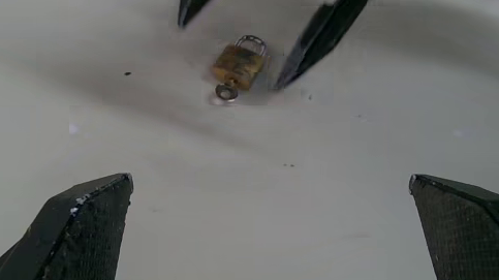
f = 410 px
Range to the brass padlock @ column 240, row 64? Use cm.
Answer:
22.4 cm.
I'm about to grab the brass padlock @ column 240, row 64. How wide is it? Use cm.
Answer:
2.4 cm.
